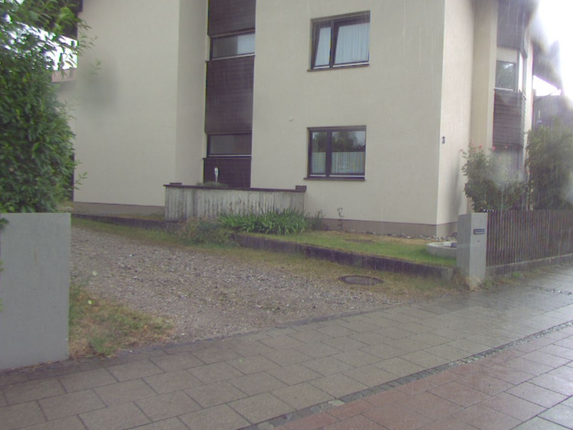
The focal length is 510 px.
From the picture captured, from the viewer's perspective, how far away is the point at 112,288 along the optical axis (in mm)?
6649

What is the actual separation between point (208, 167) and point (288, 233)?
5.64 metres

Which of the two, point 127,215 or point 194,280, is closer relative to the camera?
point 194,280

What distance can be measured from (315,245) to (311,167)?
199 inches

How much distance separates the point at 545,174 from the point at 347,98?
743 cm

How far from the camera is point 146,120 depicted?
15628 mm

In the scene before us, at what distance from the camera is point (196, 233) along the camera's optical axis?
11486 millimetres

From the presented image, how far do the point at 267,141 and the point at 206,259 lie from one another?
6.39 m

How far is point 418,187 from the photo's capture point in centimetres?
1268

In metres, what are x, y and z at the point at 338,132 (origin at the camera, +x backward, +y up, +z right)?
(-16.53, 2.58, 1.71)

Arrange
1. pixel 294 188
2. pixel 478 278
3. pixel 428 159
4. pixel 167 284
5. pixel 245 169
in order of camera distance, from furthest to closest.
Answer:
pixel 245 169, pixel 294 188, pixel 428 159, pixel 478 278, pixel 167 284

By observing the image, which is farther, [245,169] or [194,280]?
[245,169]

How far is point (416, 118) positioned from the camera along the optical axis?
1265 centimetres

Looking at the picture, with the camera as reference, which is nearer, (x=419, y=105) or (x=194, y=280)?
(x=194, y=280)

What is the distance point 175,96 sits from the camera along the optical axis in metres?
15.0

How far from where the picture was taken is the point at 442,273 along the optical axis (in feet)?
26.3

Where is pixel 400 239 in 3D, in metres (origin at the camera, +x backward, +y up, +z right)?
(-11.18, -0.52, 2.52)

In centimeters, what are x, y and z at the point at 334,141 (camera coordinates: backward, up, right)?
(-1546, 215, 147)

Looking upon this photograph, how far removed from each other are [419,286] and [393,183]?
586cm

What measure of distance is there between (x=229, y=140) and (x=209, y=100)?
191cm

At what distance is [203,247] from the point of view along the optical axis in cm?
1059

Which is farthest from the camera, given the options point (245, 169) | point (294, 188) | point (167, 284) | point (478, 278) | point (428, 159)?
point (245, 169)

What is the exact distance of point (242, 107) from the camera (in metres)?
15.3
